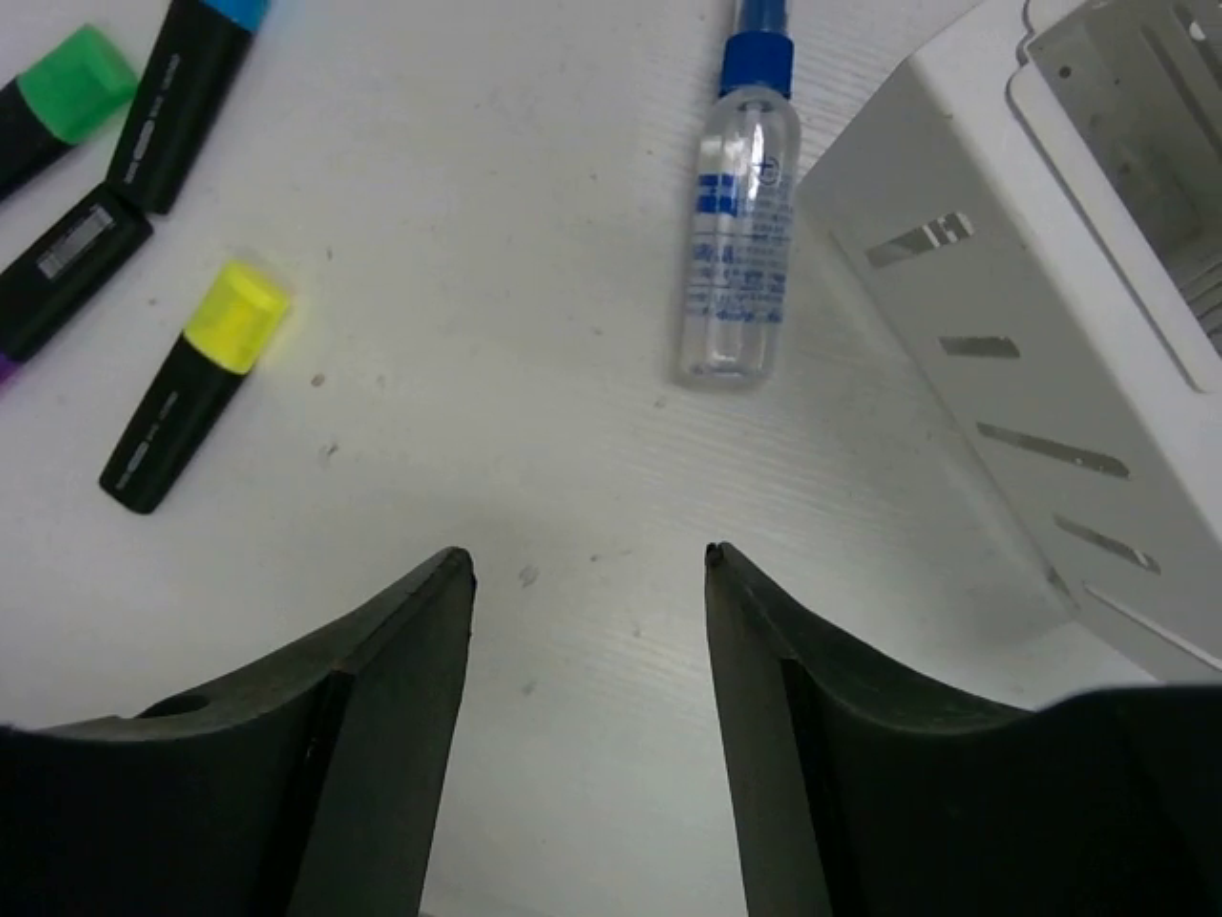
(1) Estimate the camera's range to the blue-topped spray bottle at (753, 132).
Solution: I'd say 23.6cm.
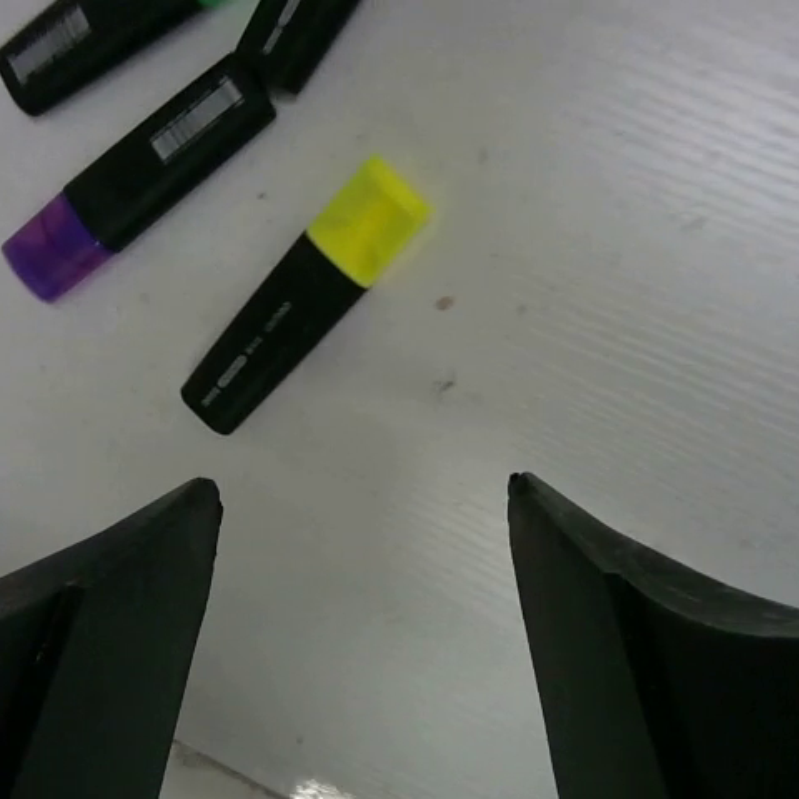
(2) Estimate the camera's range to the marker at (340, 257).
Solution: I'd say 20.1cm.
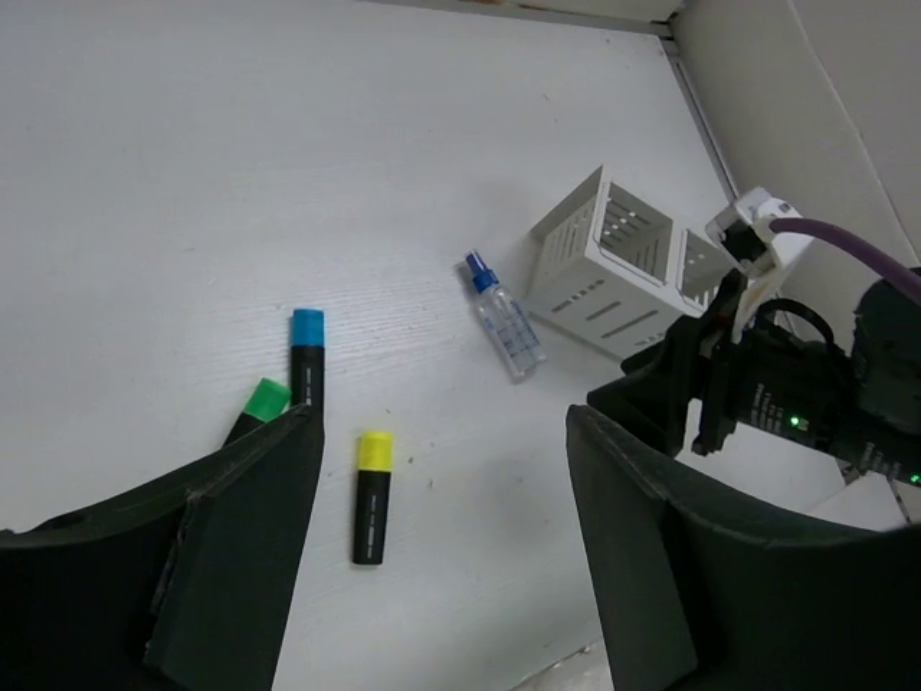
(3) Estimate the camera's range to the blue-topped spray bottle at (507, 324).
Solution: I'd say 56.4cm.
